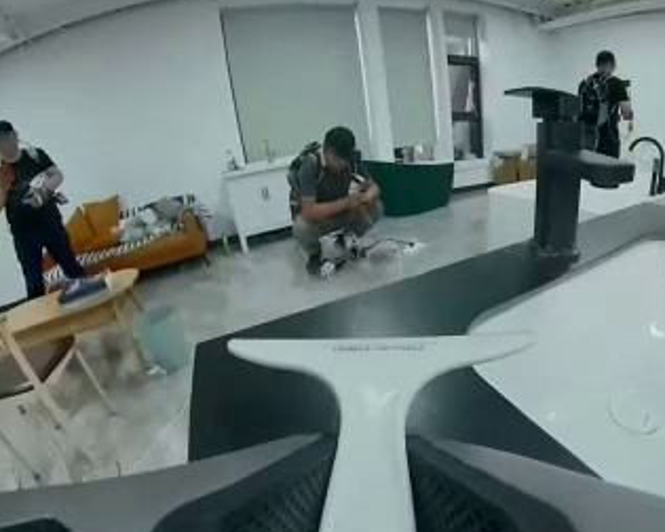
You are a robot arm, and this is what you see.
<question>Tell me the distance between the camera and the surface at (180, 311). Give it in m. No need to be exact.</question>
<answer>2.2 meters</answer>
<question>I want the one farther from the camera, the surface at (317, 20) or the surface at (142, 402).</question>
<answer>the surface at (317, 20)</answer>
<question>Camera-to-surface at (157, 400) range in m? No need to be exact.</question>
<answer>1.4 meters</answer>
